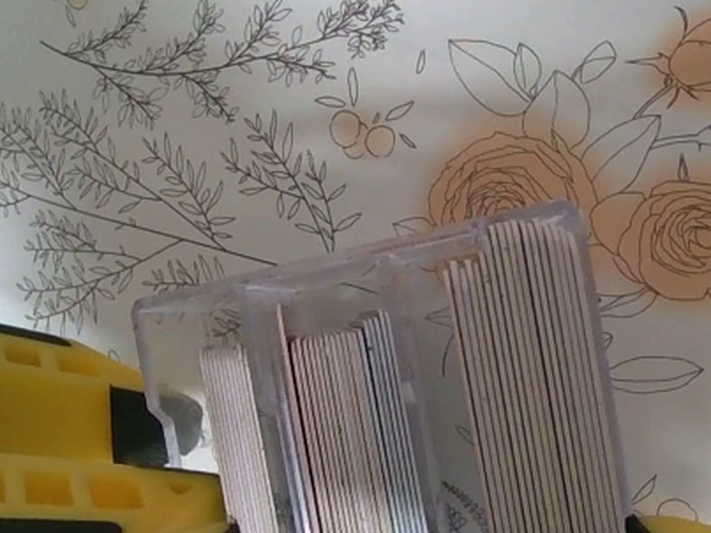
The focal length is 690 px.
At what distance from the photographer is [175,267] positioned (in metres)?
0.206

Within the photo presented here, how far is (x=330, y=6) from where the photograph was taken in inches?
7.14

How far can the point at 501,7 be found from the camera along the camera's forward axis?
161 mm

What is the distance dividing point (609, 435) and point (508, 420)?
0.043 ft

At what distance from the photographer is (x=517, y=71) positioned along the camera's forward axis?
0.159 metres

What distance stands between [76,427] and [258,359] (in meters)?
0.064

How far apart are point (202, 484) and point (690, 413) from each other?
106 millimetres

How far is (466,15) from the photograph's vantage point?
165 millimetres

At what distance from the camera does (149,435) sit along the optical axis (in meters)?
0.176

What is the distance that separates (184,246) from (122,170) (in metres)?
0.032

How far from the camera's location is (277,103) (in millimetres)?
189

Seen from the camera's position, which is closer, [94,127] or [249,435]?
[249,435]

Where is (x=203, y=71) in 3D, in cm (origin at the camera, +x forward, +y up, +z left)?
(20.0, 5.4, 4.2)

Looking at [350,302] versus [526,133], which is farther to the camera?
[526,133]

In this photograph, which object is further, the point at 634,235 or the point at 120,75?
the point at 120,75

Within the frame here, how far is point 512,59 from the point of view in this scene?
0.160m

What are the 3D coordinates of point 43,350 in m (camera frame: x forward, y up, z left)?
(0.175, -0.021, 0.075)
